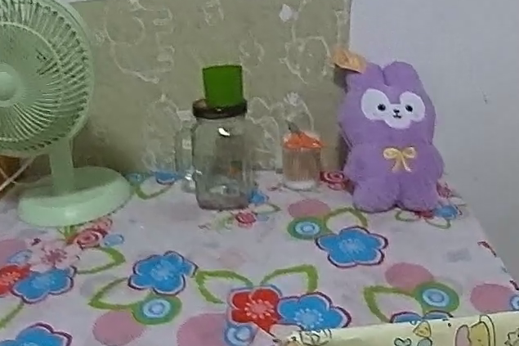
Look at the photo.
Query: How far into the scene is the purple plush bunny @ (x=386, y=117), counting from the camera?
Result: 64.9 cm
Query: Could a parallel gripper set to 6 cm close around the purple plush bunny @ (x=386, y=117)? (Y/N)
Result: N
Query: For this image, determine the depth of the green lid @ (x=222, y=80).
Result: 60.8 cm
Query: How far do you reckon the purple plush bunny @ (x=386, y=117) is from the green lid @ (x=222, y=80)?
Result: 22.2 cm
